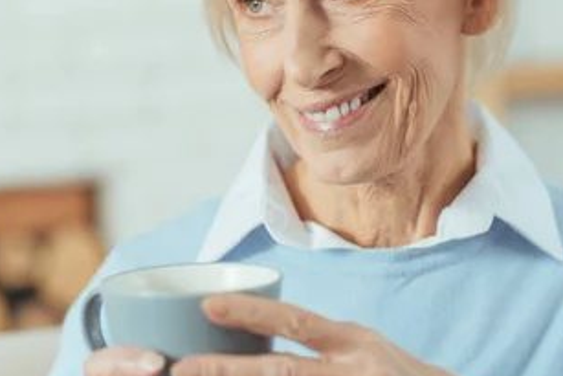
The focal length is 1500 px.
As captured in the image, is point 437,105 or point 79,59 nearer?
point 437,105

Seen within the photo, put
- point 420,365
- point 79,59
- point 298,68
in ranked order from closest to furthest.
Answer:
point 420,365 → point 298,68 → point 79,59

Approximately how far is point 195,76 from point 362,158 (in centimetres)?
209

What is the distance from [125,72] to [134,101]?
0.22 ft

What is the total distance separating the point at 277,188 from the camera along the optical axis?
141 centimetres

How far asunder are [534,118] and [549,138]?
0.06 metres

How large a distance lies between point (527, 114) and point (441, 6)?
240cm

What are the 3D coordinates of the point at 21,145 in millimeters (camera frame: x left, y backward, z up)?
(568, -3262, 92)

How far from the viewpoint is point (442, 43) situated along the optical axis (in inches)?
52.2

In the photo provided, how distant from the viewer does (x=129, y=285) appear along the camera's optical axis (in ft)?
3.17

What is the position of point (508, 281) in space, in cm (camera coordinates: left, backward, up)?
(-20, -135, -8)

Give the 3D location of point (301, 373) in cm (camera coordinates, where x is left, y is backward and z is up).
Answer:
(-1, -92, -11)

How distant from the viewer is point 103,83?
329 centimetres

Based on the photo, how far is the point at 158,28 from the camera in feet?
10.9

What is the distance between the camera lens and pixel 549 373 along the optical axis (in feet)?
4.28

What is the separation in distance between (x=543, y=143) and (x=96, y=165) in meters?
1.12

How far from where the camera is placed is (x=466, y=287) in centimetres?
134

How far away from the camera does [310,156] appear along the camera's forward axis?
1.30 meters

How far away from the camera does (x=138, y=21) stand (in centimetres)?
331

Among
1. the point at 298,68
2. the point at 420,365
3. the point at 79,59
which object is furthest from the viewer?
the point at 79,59

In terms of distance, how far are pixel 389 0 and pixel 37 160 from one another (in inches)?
82.9

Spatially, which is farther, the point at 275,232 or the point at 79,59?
the point at 79,59

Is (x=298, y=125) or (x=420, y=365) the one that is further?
(x=298, y=125)
